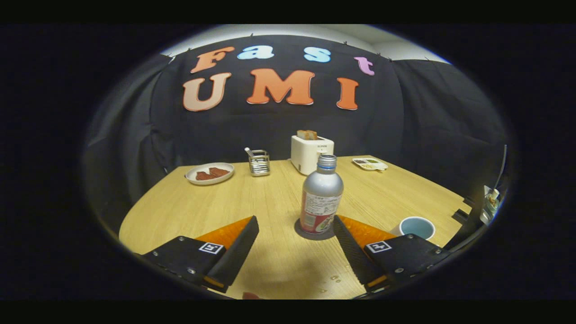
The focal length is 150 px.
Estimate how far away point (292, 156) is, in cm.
61.1
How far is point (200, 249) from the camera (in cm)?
6.5
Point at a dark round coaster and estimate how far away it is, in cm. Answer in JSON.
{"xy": [310, 233], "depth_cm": 24.9}
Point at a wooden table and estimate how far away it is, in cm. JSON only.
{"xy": [252, 202], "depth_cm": 35.1}
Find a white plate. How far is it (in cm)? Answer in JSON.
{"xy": [209, 173], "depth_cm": 48.9}
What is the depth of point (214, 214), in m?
0.297
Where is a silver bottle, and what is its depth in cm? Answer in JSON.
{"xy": [321, 196], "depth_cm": 20.1}
